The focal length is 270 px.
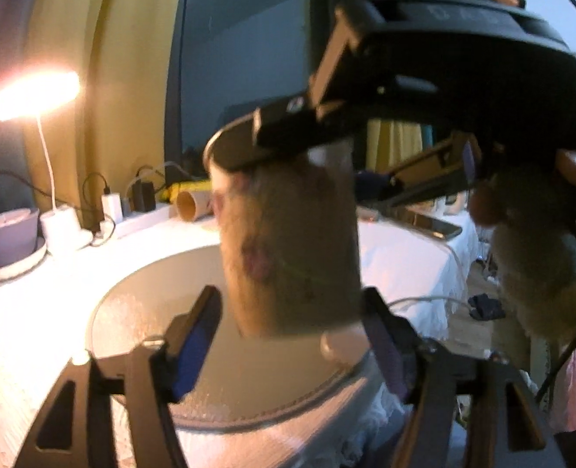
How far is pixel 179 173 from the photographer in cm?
65.2

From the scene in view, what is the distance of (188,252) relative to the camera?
1.302 ft

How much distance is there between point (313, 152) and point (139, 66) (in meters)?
0.589

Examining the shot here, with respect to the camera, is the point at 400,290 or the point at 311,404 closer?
the point at 311,404

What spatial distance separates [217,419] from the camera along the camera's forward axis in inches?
5.57

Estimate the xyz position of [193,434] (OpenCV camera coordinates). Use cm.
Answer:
(-6.1, 13.1, 12.9)

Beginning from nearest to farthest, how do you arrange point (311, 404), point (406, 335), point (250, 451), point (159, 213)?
point (406, 335) < point (250, 451) < point (311, 404) < point (159, 213)

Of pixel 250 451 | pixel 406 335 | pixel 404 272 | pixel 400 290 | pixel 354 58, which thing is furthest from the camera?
pixel 404 272

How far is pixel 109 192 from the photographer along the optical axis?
0.470m

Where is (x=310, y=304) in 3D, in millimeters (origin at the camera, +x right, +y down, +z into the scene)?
(8, 25, 92)

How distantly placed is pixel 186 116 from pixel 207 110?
0.088 m

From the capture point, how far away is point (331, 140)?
3.07 inches

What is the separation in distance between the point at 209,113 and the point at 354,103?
780 mm

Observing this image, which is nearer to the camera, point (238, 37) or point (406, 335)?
point (406, 335)

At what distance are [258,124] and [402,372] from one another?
0.087 m

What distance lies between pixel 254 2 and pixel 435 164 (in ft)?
3.692

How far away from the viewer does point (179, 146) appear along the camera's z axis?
2.135ft

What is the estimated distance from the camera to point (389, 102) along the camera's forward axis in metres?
0.064

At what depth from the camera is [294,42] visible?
3.374 feet

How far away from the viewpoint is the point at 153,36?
1.373 feet

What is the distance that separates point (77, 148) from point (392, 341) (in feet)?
1.985

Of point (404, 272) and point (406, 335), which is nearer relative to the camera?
point (406, 335)

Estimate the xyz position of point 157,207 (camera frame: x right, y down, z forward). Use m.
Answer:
(-0.309, -0.062, 0.579)
